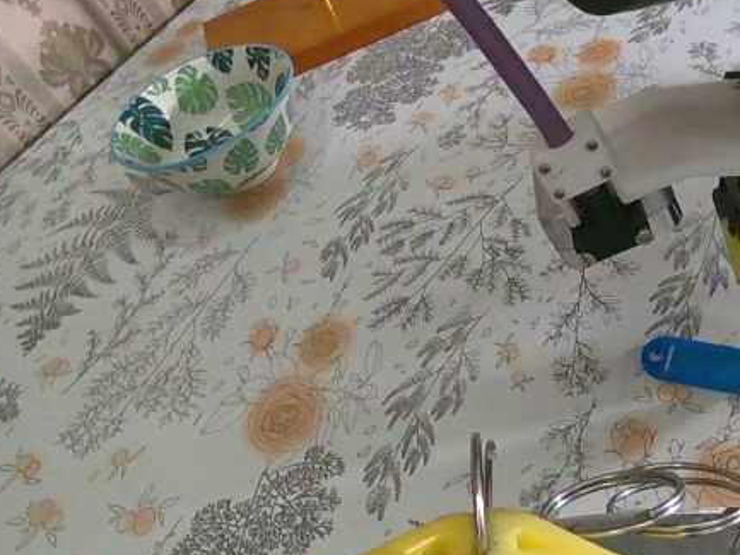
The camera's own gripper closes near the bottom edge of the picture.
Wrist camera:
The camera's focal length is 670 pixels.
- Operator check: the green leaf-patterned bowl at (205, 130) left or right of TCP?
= left
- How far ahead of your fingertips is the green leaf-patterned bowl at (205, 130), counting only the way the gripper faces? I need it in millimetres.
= 399
